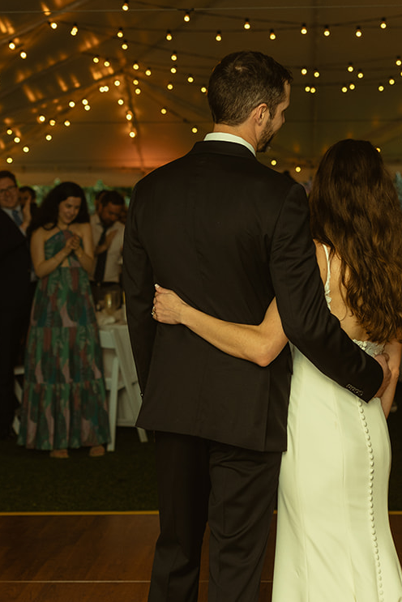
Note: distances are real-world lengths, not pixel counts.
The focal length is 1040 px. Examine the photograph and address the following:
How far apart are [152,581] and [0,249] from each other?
15.4 ft

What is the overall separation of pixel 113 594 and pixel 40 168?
475 inches

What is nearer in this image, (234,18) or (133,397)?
(133,397)

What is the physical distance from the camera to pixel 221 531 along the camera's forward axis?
223 centimetres

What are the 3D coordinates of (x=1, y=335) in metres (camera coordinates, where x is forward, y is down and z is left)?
(6.82, 0.21, 1.28)

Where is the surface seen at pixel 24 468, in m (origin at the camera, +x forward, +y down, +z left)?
(5.97, 0.94, 0.98)

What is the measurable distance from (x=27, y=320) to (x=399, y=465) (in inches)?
104

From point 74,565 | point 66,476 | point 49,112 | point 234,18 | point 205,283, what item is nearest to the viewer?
point 205,283

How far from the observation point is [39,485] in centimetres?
554

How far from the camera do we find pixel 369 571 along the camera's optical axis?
225cm

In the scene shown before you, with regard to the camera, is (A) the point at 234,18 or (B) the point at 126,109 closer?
(A) the point at 234,18

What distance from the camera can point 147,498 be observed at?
5168mm

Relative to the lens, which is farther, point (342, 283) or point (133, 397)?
point (133, 397)

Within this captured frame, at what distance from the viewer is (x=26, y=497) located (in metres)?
5.28

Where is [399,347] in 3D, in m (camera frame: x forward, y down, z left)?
(2.34, 0.11, -0.45)

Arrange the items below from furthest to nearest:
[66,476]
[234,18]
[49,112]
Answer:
[49,112] → [234,18] → [66,476]

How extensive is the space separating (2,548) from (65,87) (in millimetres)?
10076

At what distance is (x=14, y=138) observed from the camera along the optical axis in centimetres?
1469

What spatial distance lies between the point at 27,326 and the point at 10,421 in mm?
625

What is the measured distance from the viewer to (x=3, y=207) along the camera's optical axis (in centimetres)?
735

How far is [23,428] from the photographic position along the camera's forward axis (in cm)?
629

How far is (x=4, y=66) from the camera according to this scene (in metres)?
11.6

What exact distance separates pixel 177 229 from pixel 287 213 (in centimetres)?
24
